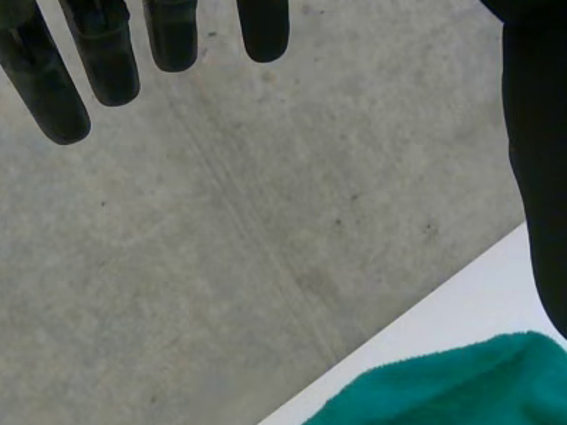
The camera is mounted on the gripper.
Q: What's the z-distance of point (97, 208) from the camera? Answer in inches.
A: approximately 24.4 inches
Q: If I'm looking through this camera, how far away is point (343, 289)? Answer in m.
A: approximately 0.713 meters
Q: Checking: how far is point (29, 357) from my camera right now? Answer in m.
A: approximately 0.583 meters
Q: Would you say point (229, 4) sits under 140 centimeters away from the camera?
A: yes
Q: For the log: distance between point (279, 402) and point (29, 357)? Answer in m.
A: approximately 0.293 meters
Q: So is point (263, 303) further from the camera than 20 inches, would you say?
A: yes
